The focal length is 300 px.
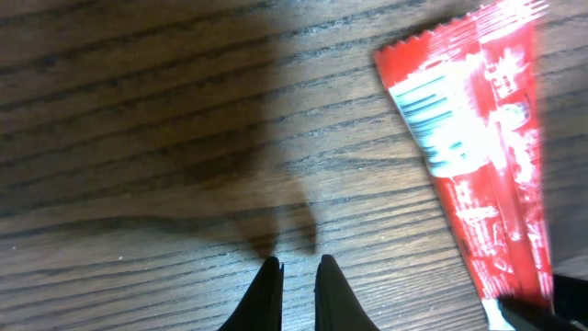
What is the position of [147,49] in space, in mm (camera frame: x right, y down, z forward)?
(-33, -26, 67)

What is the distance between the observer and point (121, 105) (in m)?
0.071

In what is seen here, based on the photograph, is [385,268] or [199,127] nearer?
[199,127]

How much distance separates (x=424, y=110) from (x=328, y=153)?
1.18 inches

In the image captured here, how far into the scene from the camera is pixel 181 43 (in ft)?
0.223

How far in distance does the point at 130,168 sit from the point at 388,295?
106 mm

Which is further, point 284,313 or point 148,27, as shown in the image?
point 284,313

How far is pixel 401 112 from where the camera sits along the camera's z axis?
0.283ft

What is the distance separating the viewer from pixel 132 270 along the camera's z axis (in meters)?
0.091

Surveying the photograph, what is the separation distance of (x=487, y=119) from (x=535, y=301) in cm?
8.7

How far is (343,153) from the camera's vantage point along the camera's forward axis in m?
0.089

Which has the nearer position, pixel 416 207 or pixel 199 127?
pixel 199 127

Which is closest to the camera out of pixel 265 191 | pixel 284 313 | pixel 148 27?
pixel 148 27

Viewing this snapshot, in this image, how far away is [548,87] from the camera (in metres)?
0.095

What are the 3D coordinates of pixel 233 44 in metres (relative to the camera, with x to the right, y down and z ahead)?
(-0.014, -0.029, 0.071)

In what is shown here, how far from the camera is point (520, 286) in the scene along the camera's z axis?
12.0cm

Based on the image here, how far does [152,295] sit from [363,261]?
0.073 m

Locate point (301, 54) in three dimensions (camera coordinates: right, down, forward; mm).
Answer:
(2, -28, 75)

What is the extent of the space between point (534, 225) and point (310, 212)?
8.3 cm

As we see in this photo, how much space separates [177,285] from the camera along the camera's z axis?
97 millimetres

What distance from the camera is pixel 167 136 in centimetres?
7.6

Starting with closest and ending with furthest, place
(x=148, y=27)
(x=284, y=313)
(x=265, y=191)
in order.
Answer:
(x=148, y=27) → (x=265, y=191) → (x=284, y=313)

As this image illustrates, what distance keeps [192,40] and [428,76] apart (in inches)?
2.43
